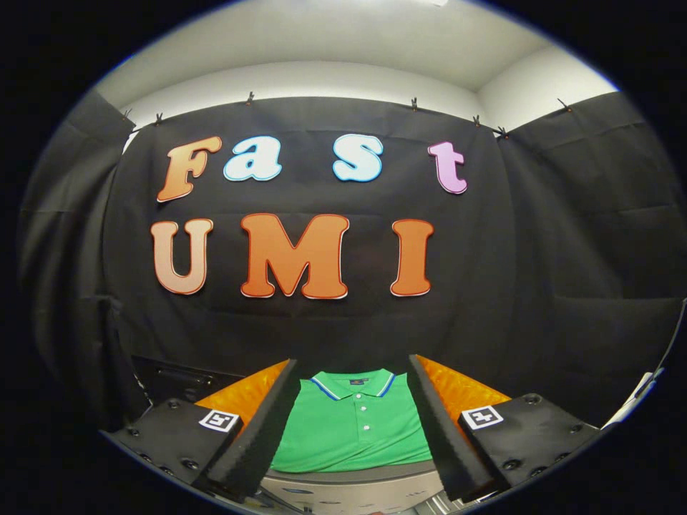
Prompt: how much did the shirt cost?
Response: can't tell from the photo

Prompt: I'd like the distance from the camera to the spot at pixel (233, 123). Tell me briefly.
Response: Estimated at 75.9cm.

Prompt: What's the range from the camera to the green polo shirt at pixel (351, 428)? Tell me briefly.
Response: Estimated at 26.7cm.

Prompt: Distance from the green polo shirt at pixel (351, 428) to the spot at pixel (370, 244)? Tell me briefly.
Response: I'd say 63.8cm.

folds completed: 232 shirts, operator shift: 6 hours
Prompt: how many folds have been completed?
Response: 232 shirts

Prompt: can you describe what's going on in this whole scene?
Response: a wide fisheye view shows a gripper with two jaws in front of a green polo shirt laid out flat. behind it, black fabric hangs on the walls, with big colourful letters spelling "Fast UMI". the upper walls and ceiling are pale.

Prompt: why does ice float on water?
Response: ice is less dense than liquid water because its molecules spread out as it freezes.

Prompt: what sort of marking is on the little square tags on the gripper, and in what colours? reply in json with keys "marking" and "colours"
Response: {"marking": "blocky square code pattern", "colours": ["black", "white"]}

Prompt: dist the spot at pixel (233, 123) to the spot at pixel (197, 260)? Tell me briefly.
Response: Looks like 69.1cm.

